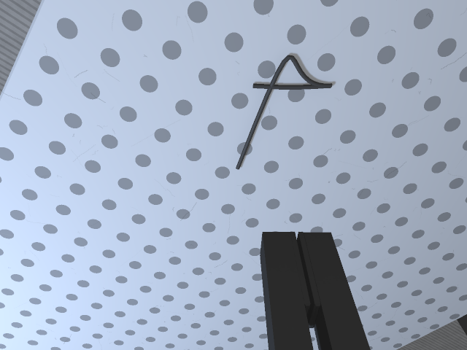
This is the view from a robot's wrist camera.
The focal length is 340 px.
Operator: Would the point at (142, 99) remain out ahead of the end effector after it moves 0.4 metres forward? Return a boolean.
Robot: false
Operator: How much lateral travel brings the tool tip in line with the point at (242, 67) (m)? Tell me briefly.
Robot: From here, 0.013 metres to the left.
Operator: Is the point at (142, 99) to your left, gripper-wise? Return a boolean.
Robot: true
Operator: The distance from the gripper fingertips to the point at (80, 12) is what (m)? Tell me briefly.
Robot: 0.226 metres in a straight line.
